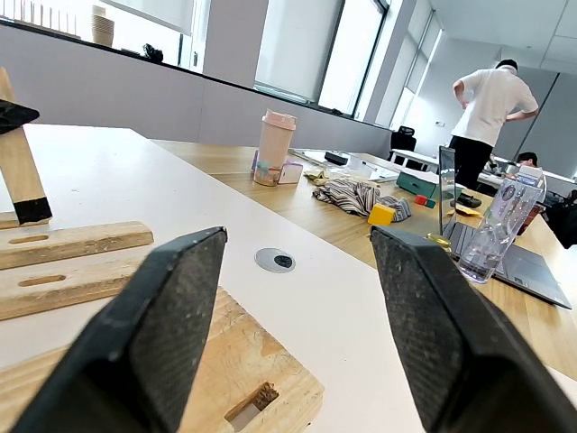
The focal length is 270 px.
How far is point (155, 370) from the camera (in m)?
0.061
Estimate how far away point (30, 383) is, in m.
0.163
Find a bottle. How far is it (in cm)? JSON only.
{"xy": [519, 191], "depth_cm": 48.2}
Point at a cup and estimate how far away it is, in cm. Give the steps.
Pixel: (279, 126)
Opposite edges: (262, 184), (281, 114)
Size in the image = √((281 - 262)² + (184 - 114)²) = 73 px
Physical size ≈ 18.3 cm
Distance from the camera = focal length · physical size / size in the image = 270 · 18.3 / 73 = 67.7 cm
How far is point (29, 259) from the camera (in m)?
0.263
